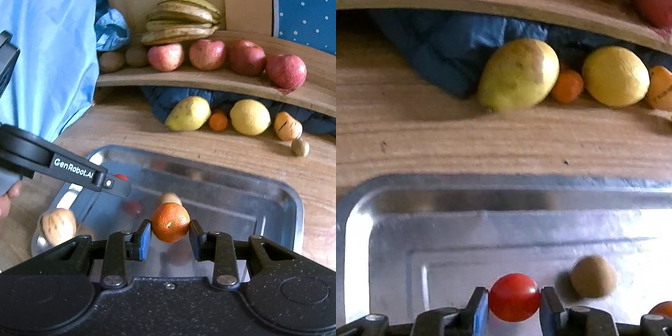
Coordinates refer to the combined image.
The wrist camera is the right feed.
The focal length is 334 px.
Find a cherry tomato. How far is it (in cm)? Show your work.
Position in the image: (514, 297)
Edge pixels: (514, 272), (514, 322)
Size in pixels = 322 - 272 = 50 px
True size ≈ 2.3 cm
Distance from the camera = focal length × true size / size in pixels = 334 × 2.3 / 50 = 15.4 cm
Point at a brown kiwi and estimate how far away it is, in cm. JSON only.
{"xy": [593, 278], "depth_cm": 18.7}
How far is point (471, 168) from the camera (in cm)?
22.2
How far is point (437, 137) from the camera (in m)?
0.225
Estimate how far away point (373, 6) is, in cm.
19.3
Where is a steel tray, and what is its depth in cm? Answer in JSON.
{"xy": [349, 218], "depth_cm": 16.7}
